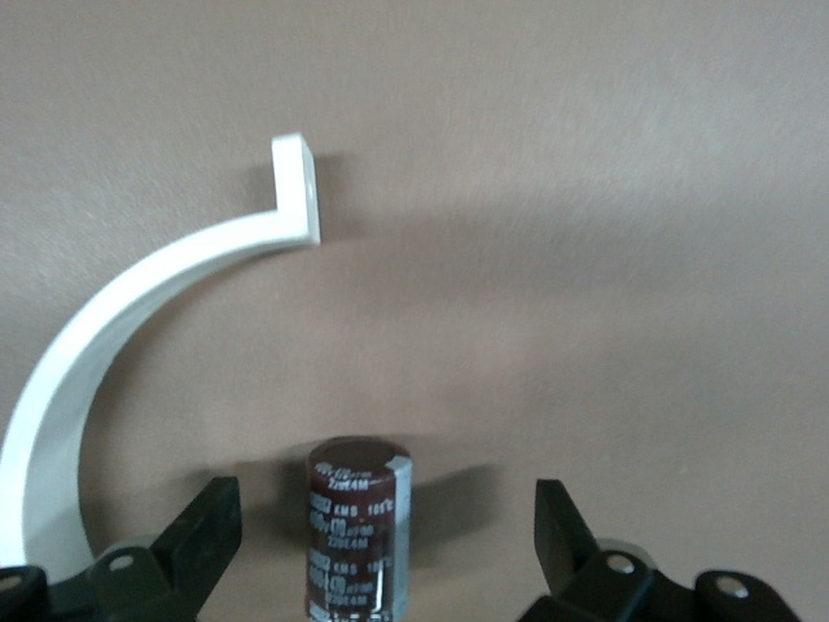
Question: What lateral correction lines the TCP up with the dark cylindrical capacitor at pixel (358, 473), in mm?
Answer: 5 left

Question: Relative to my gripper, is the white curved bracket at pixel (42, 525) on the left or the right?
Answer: left

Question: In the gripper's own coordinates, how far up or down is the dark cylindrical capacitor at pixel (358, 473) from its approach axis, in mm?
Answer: 24 up

